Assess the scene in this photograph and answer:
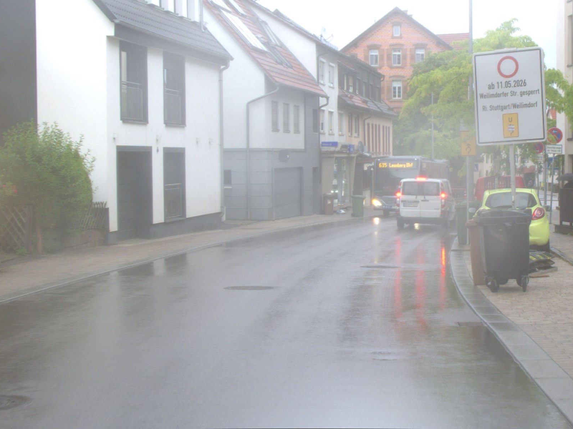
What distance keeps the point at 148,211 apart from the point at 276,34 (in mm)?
25590

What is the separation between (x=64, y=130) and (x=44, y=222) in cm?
485

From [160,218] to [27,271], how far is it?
12.2 m

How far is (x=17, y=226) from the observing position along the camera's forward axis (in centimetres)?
2754

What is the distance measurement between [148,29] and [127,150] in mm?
3314

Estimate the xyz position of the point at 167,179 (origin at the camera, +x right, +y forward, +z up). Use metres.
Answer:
(-3.44, 35.62, 1.00)

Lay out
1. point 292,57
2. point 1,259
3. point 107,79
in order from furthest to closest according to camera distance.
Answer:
point 292,57 → point 107,79 → point 1,259

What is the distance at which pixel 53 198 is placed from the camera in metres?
27.3

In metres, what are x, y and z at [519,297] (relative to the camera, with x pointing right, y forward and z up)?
(3.26, 17.17, -1.16)

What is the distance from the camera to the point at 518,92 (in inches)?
828

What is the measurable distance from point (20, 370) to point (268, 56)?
40677mm

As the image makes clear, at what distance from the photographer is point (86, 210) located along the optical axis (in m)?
28.7

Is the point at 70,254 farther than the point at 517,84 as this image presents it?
Yes

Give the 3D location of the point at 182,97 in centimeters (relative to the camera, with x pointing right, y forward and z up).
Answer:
(-319, 3777, 359)

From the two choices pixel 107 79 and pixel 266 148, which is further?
pixel 266 148

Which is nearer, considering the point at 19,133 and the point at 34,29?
the point at 19,133

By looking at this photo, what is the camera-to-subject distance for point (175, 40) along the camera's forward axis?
117 feet

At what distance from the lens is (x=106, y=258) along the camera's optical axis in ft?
87.7

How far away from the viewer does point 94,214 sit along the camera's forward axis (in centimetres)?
2847

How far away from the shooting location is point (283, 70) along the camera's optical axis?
167 ft

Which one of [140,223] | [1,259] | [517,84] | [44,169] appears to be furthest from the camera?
[140,223]

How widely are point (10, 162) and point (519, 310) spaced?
1570 cm

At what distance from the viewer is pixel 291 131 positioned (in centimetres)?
5316
